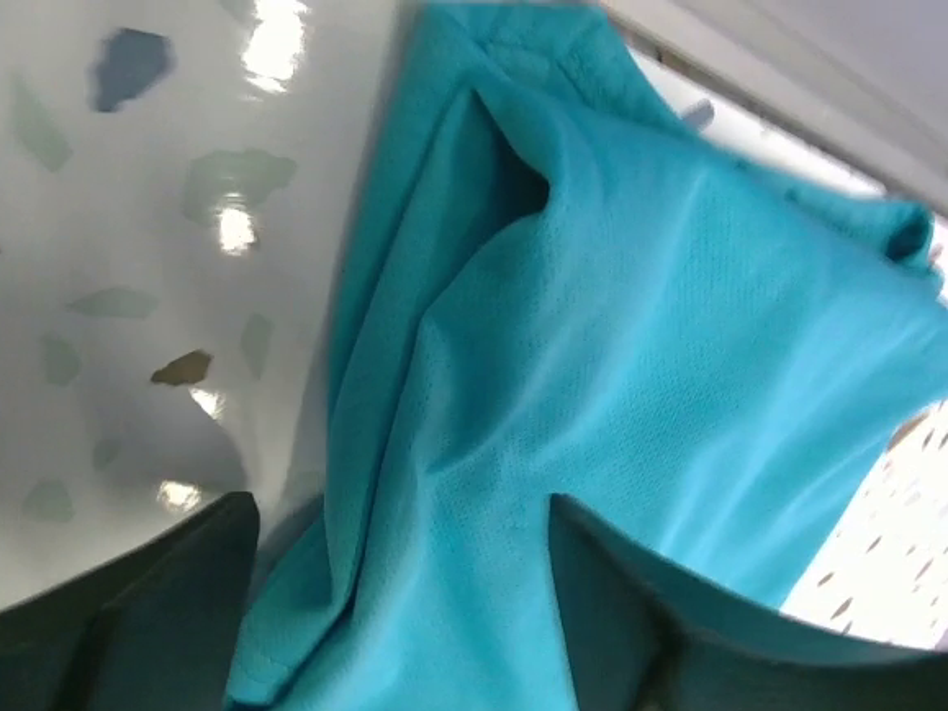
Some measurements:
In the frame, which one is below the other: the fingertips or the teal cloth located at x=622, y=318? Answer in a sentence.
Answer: The fingertips appear below the teal cloth located at x=622, y=318 in the frame.
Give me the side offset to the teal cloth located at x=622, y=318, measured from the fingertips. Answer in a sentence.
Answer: The lateral move that lines the hand up with the teal cloth is 5.1 cm right.
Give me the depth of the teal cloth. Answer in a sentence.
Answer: From where the picture was taken, the teal cloth is about 14.3 cm away.
